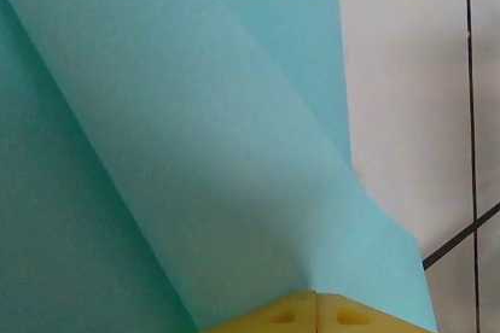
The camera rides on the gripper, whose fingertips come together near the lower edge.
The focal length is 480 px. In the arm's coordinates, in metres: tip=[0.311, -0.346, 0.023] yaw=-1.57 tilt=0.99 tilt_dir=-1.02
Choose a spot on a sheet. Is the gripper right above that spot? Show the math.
Sheet: at (103, 214)
Going straight down, the gripper lands at: (264, 303)
Gap right in the picture: about -0.036 m
Gap up in the picture: about 0.024 m
Picture right, in the arm's axes = (cos(yaw), sin(yaw)) = (cos(-1.57), sin(-1.57)) = (0.001, -1.000)
Picture up, in the arm's axes = (-sin(yaw), cos(yaw)) = (1.000, 0.001)
Move = gap right * picture right + gap up * picture up = -0.036 * (0.001, -1.000) + 0.024 * (1.000, 0.001) = (0.024, 0.036) m
New position = tip + move = (0.311, -0.346) + (0.024, 0.036) = (0.335, -0.310) m
Length of the move = sqrt(0.024^2 + 0.036^2) = 0.043 m
Lined up (within 0.02 m)? 0.043 >= 0.02, so no
